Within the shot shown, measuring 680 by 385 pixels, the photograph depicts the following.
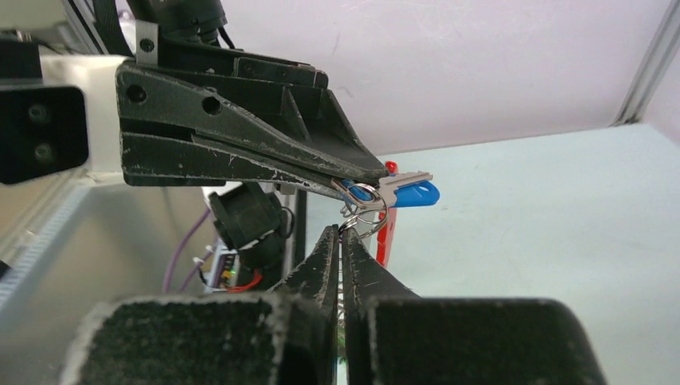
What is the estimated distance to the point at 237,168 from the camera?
15.5 cm

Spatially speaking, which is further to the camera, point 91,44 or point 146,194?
point 146,194

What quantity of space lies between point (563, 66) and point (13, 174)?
821 mm

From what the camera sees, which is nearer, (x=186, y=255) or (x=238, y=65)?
(x=238, y=65)

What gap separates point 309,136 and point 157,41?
0.270ft

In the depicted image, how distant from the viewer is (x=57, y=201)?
73.2cm

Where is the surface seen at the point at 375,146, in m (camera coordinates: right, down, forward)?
(0.075, -0.108, 0.788)

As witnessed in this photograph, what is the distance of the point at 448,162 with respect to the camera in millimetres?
676

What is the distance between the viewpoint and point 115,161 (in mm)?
170

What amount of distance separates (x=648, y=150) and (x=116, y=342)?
2.776ft

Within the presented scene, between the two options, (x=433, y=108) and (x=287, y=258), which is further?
(x=433, y=108)

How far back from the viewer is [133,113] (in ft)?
0.490

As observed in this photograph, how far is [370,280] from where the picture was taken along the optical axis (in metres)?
0.086

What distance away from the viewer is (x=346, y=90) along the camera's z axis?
0.697 metres

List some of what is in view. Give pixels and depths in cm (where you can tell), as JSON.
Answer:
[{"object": "thin red-banded metal keyring", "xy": [384, 239]}, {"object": "blue-capped silver metal key", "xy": [412, 193], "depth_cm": 14.1}]

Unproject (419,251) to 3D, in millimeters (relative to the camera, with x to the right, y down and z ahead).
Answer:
(118, 89, 531)

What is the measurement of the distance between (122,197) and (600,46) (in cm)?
99.8

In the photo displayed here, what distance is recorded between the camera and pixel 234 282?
520 millimetres
